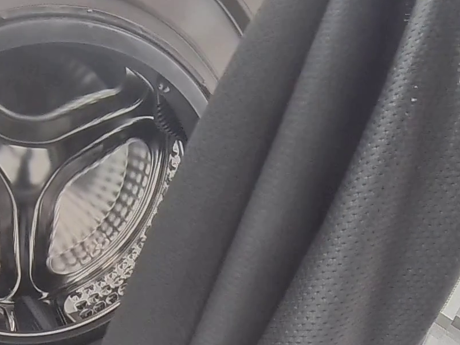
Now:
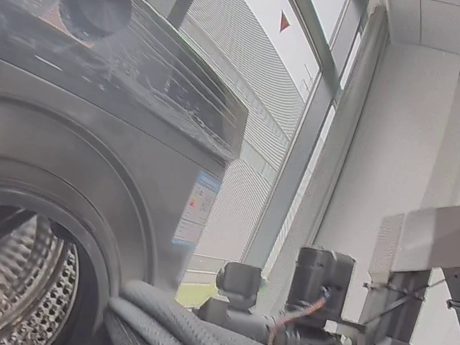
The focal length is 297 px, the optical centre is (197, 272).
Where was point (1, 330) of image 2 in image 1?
[91, 274]
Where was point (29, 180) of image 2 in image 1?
[134, 21]
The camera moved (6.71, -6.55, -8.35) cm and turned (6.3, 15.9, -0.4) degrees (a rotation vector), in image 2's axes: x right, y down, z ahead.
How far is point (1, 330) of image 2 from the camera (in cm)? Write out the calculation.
In image 1: (91, 274)
Lens distortion: too large to triangulate
Depth ≈ 54.7 cm
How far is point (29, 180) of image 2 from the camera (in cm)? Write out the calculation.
In image 1: (134, 21)
Lens distortion: too large to triangulate
Depth ≈ 24.0 cm
